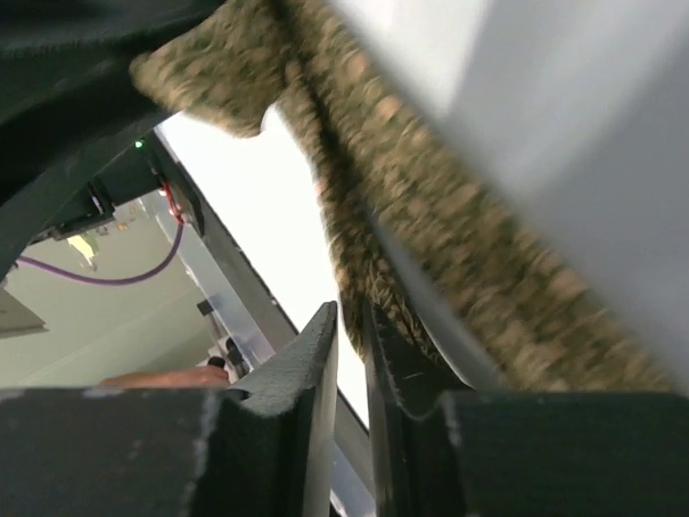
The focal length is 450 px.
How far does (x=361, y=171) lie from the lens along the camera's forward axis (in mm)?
142

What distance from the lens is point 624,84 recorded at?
67 mm

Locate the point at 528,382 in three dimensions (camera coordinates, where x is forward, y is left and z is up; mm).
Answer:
(121, -51, -34)

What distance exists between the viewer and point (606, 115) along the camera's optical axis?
0.234 feet

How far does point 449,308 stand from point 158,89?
4.27 inches

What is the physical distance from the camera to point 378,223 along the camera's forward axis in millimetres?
152

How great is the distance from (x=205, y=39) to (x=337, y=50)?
0.121ft

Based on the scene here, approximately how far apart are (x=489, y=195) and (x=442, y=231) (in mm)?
24

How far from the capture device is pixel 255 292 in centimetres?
41.8

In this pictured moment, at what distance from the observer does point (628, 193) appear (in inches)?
2.93

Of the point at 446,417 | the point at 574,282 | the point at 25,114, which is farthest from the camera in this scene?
the point at 25,114

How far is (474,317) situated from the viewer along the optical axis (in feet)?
0.43

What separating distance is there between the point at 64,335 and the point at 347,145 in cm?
182.4

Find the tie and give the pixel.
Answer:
(441, 211)

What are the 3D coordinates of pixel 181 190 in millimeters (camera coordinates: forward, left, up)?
(447, 162, 68)

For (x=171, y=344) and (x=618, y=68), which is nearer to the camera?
(x=618, y=68)

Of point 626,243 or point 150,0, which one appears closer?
point 626,243

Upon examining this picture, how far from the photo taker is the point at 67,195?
14.5 cm
